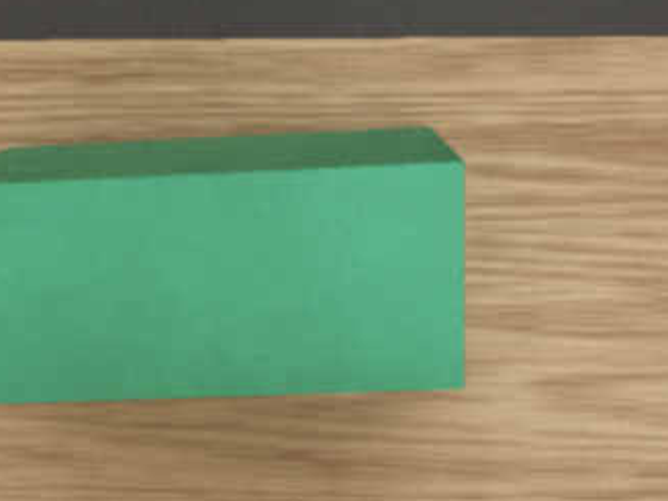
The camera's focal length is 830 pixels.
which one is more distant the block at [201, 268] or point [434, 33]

point [434, 33]

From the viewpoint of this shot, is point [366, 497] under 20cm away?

nope

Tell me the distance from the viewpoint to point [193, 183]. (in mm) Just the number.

198

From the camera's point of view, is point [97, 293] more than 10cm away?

yep

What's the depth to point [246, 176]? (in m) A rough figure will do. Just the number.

0.20

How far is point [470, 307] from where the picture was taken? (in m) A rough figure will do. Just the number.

0.28

